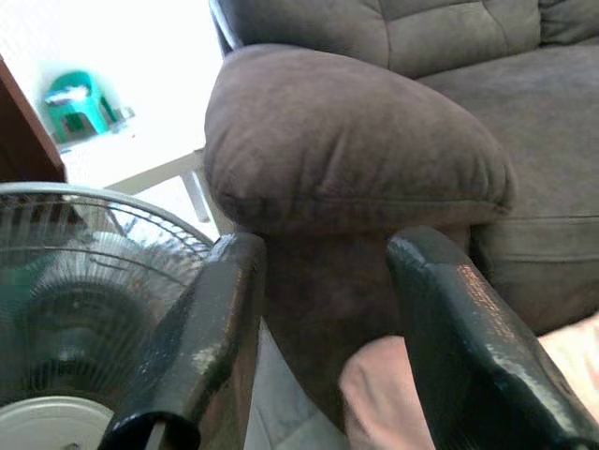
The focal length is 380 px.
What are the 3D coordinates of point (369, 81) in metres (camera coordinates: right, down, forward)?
(0.055, -0.114, 0.309)

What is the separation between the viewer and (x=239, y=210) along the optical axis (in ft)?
0.889

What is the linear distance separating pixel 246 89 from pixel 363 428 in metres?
0.335

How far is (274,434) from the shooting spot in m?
0.642

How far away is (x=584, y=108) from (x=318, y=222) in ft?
1.325

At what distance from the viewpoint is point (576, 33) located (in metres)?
0.839

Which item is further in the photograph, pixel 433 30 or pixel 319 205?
pixel 433 30

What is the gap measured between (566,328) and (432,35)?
2.007 feet

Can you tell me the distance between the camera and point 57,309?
312 mm

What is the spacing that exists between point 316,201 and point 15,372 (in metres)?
0.266

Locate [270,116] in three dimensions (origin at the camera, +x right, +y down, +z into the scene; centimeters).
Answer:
(-2.4, -7.7, 27.9)

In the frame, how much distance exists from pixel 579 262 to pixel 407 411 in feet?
0.747

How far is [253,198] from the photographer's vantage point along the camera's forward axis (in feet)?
0.864

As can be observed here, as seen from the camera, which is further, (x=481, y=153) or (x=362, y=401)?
(x=362, y=401)

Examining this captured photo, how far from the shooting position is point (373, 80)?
0.312 m

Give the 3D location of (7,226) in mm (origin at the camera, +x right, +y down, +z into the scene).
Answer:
(-212, 4, 272)

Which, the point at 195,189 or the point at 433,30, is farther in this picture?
the point at 195,189

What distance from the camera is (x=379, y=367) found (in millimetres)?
363

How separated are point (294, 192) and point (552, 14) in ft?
2.981

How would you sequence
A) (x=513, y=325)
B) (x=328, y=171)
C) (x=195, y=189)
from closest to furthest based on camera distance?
1. (x=513, y=325)
2. (x=328, y=171)
3. (x=195, y=189)

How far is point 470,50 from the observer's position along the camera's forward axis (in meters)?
0.789

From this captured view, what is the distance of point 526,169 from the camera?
1.330 feet

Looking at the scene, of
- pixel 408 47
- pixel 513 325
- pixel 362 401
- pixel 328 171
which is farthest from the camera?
pixel 408 47
